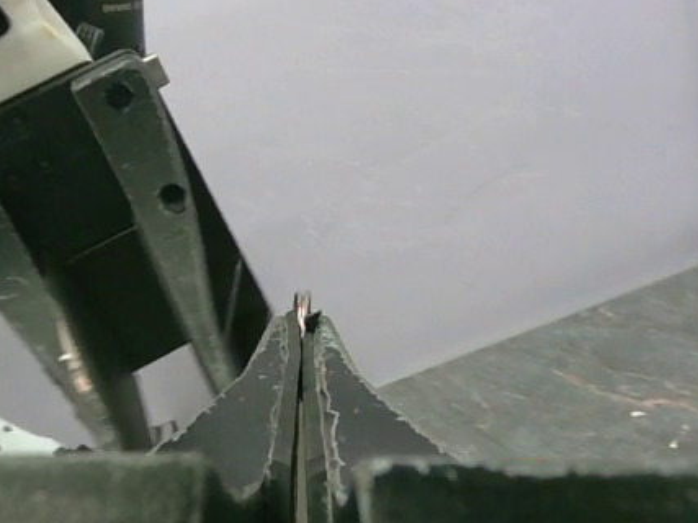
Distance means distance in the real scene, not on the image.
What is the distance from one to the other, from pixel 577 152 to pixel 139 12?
2.085 feet

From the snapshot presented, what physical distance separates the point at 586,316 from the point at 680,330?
9.6 centimetres

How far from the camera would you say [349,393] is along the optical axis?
0.328ft

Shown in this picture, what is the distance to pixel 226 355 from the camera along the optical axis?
199mm

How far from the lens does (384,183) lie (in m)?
0.760

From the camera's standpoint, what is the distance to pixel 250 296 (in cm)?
24.6

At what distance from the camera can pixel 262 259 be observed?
2.449ft

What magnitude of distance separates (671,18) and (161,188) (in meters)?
0.762

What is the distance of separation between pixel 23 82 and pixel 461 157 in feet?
2.023

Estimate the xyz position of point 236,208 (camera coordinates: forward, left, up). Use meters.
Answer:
(0.724, 0.117, 0.055)

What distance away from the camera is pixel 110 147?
0.647 feet

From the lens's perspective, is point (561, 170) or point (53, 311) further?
point (561, 170)

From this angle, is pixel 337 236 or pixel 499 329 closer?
pixel 337 236

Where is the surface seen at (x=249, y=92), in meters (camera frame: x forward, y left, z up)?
(0.695, 0.099, 0.168)

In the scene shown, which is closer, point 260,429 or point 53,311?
point 260,429

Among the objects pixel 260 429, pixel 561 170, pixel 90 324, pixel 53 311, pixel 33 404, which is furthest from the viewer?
pixel 561 170

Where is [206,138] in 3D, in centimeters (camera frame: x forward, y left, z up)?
(69.6, 14.2, 12.3)

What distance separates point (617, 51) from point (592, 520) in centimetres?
84.4

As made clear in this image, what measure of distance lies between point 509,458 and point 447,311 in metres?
0.267

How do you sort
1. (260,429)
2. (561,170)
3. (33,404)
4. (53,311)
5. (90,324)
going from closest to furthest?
(260,429) < (53,311) < (90,324) < (33,404) < (561,170)

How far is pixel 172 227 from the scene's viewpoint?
0.200 m

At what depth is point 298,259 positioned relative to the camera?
2.483 ft

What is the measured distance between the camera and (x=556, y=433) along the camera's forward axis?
0.590 m
